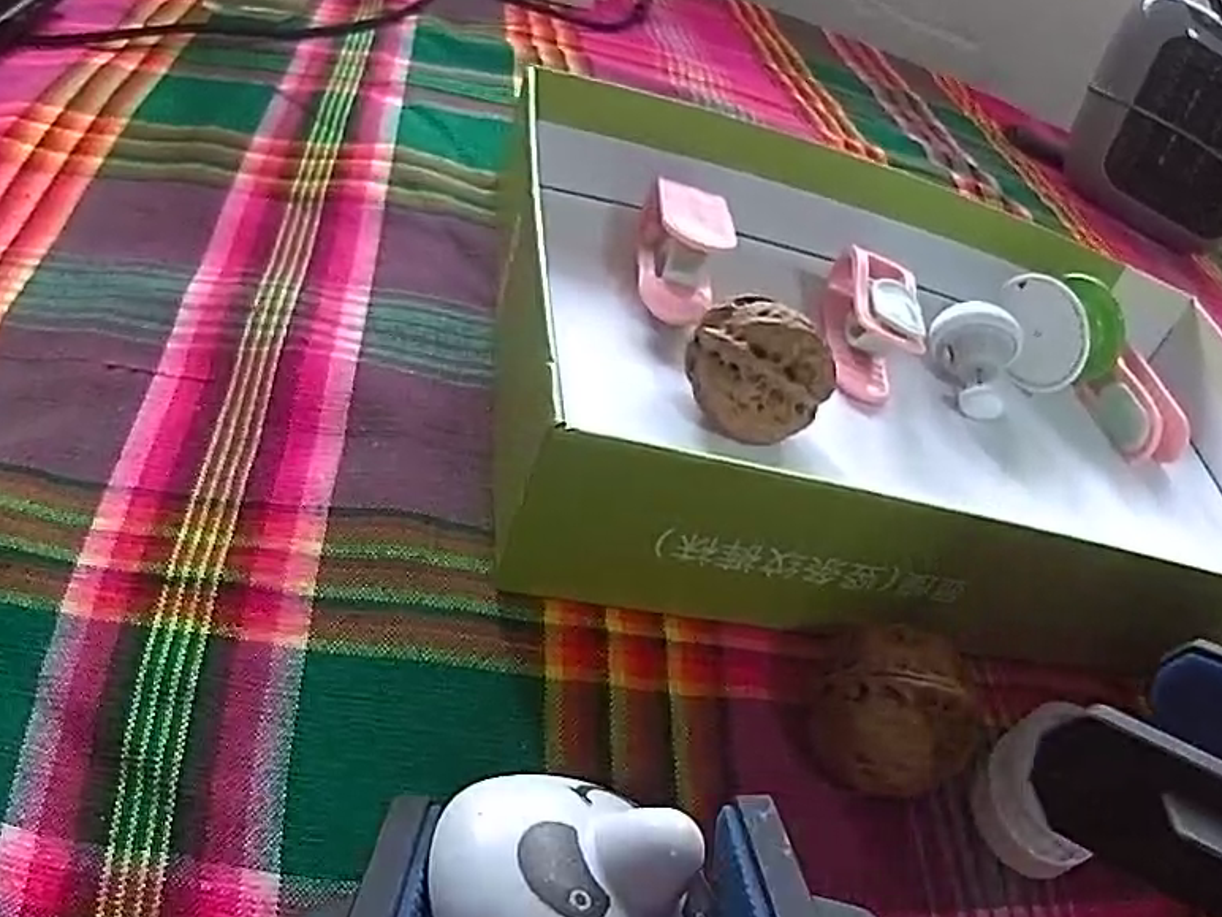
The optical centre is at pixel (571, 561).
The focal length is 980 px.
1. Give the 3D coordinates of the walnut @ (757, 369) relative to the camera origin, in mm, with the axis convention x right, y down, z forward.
(35, -41, 185)
